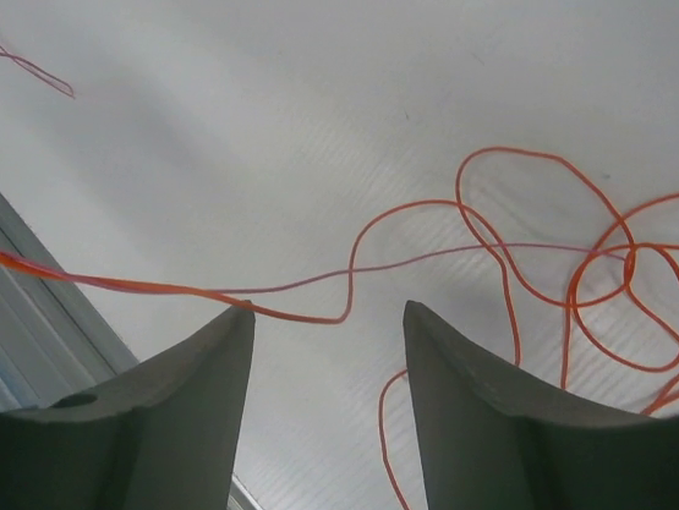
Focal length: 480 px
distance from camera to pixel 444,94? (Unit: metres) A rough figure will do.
0.25 m

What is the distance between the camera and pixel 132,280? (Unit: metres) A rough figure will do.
0.31 m

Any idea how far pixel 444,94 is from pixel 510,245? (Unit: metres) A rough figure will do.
0.08 m

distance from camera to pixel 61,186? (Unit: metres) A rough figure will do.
0.34 m

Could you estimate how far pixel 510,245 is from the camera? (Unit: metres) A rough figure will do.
0.23 m

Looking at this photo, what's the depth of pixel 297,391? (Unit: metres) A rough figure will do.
0.27 m

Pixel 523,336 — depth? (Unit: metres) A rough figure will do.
0.23 m

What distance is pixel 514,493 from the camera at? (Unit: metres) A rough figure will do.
0.06 m

